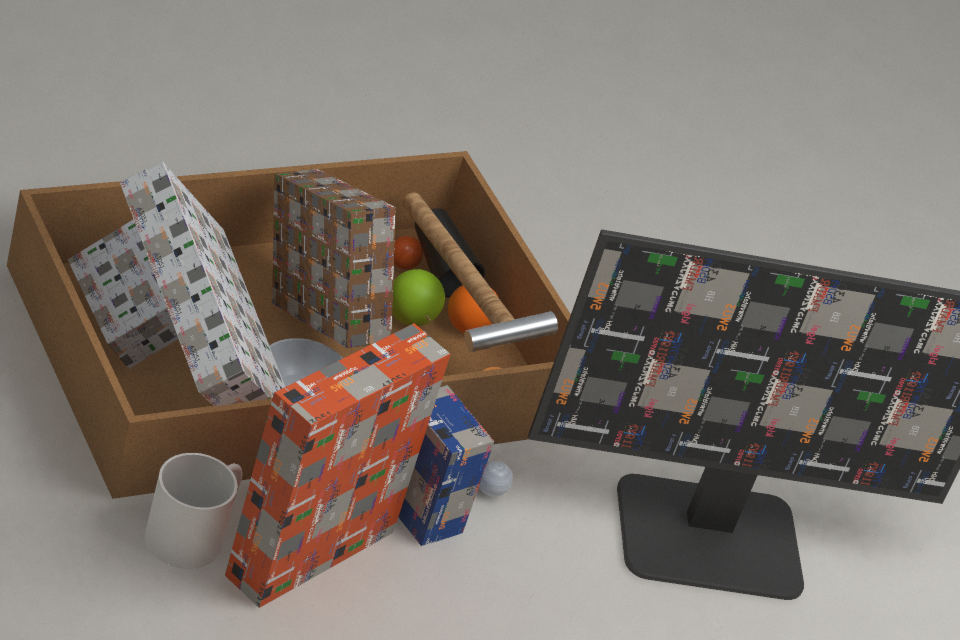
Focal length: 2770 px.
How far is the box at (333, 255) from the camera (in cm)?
342.8
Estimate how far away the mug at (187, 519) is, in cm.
305.7
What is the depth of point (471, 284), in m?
3.356
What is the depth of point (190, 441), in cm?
309.9
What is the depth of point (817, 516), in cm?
338.0
